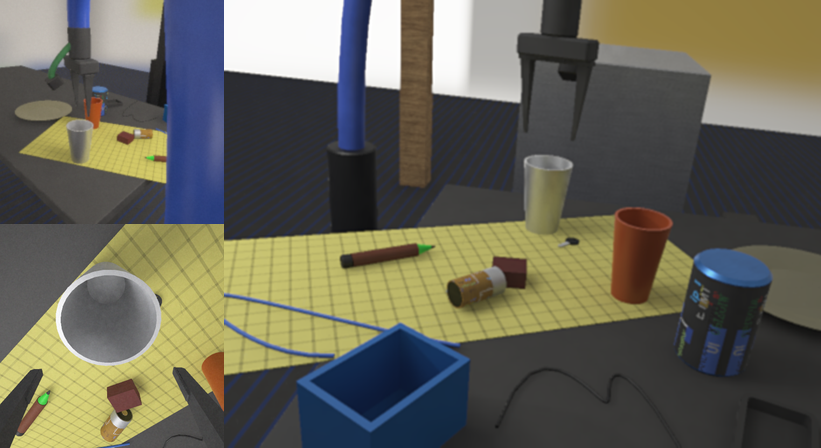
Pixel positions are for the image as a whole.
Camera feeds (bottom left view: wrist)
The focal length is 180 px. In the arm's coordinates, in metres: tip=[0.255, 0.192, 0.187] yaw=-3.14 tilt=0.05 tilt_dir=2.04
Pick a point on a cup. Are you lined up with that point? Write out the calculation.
Cup: pixel (108, 316)
Where the gripper would land: (104, 291)
Error right in the picture ≈ 0.003 m
Error up in the picture ≈ -0.018 m
Picture right, in the arm's axes = (cos(yaw), sin(yaw)) = (cos(-3.14), sin(-3.14)) = (-1.000, -0.002)
Picture up, in the arm's axes = (-sin(yaw), cos(yaw)) = (0.002, -1.000)
Move = error right × picture right + error up × picture up = 0.003 × (-1.000, -0.002) + (-0.018) × (0.002, -1.000) = (-0.003, 0.018) m
New position = tip + move = (0.255, 0.192) + (-0.003, 0.018) = (0.252, 0.210) m
Length of the move = √((-0.003)² + 0.018²) = 0.018 m
Lined up (within 0.02 m)? 0.018 < 0.02, so yes
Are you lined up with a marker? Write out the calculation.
Marker: pixel (32, 413)
Where the gripper would land: (104, 291)
Error right in the picture ≈ -0.118 m
Error up in the picture ≈ -0.191 m
Picture right, in the arm's axes = (cos(yaw), sin(yaw)) = (cos(-3.14), sin(-3.14)) = (-1.000, -0.002)
Picture up, in the arm's axes = (-sin(yaw), cos(yaw)) = (0.002, -1.000)
Move = error right × picture right + error up × picture up = -0.118 × (-1.000, -0.002) + (-0.191) × (0.002, -1.000) = (0.118, 0.191) m
New position = tip + move = (0.255, 0.192) + (0.118, 0.191) = (0.373, 0.383) m
Length of the move = √(0.118² + 0.191²) = 0.225 m
Lined up (within 0.02 m)? 0.225 ≥ 0.02, so no
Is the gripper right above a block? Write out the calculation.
Block: pixel (124, 396)
Where the gripper would land: (104, 291)
Error right in the picture ≈ 0.026 m
Error up in the picture ≈ -0.152 m
Picture right, in the arm's axes = (cos(yaw), sin(yaw)) = (cos(-3.14), sin(-3.14)) = (-1.000, -0.002)
Picture up, in the arm's axes = (-sin(yaw), cos(yaw)) = (0.002, -1.000)
Move = error right × picture right + error up × picture up = 0.026 × (-1.000, -0.002) + (-0.152) × (0.002, -1.000) = (-0.026, 0.152) m
New position = tip + move = (0.255, 0.192) + (-0.026, 0.152) = (0.229, 0.344) m
Length of the move = √((-0.026)² + 0.152²) = 0.154 m
Lined up (within 0.02 m)? 0.154 ≥ 0.02, so no
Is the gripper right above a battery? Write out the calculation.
Battery: pixel (115, 424)
Where the gripper would land: (104, 291)
Error right in the picture ≈ 0.014 m
Error up in the picture ≈ -0.209 m
Picture right, in the arm's axes = (cos(yaw), sin(yaw)) = (cos(-3.14), sin(-3.14)) = (-1.000, -0.002)
Picture up, in the arm's axes = (-sin(yaw), cos(yaw)) = (0.002, -1.000)
Move = error right × picture right + error up × picture up = 0.014 × (-1.000, -0.002) + (-0.209) × (0.002, -1.000) = (-0.014, 0.209) m
New position = tip + move = (0.255, 0.192) + (-0.014, 0.209) = (0.241, 0.401) m
Length of the move = √((-0.014)² + 0.209²) = 0.209 m
Lined up (within 0.02 m)? 0.209 ≥ 0.02, so no
